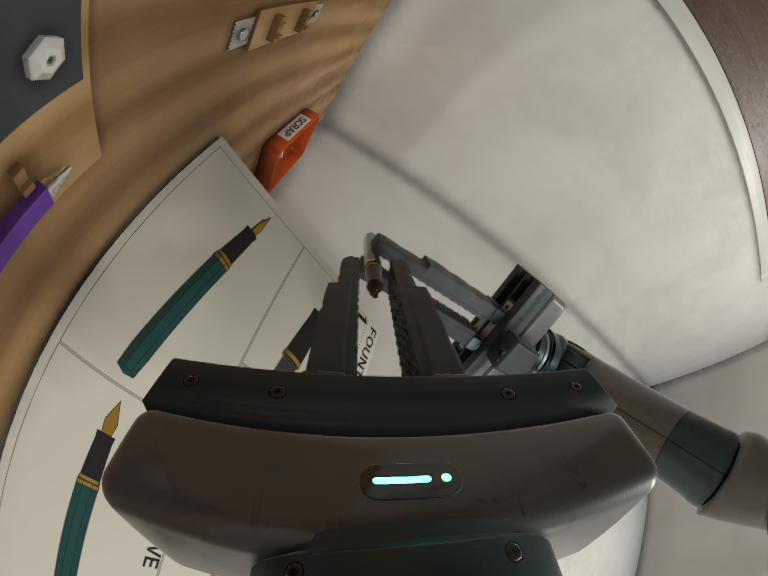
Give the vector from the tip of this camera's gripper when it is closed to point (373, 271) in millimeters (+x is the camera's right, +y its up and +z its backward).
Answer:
(0, 2, 8)

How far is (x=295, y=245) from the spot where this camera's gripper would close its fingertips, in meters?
0.126

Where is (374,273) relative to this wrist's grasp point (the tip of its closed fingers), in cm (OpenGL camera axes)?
(0.1, 0.0, 1.1)

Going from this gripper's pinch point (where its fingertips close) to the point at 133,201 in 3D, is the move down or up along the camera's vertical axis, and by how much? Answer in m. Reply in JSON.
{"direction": "up", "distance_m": 0.051}

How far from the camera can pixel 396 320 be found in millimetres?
155

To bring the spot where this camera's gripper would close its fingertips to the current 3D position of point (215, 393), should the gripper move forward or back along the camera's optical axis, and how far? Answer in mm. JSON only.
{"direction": "back", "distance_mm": 143}

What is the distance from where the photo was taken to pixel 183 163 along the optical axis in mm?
201

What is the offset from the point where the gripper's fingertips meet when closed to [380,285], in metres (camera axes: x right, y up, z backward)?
(0.005, -0.007, 0.017)

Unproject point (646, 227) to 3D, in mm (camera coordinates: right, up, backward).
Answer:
(647, 149, -564)

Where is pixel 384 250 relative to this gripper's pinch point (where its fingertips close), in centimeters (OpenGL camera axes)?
(0.7, 1.9, -2.2)

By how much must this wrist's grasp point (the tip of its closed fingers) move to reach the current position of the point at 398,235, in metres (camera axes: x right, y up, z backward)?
(0.035, 0.094, -0.395)

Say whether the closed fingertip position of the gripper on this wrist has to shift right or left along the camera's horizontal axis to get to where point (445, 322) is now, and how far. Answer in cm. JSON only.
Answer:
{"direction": "right", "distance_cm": 5.9}

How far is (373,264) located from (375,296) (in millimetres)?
41

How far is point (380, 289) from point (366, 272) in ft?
0.067

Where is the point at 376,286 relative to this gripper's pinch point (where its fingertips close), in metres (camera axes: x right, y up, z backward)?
(0.002, -0.008, 0.025)

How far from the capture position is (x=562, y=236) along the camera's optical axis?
68.7cm

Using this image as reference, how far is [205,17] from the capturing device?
10.6 cm

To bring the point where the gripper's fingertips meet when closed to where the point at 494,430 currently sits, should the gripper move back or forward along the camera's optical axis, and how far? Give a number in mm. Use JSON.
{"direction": "back", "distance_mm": 143}

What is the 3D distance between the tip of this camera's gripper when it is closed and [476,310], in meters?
0.102
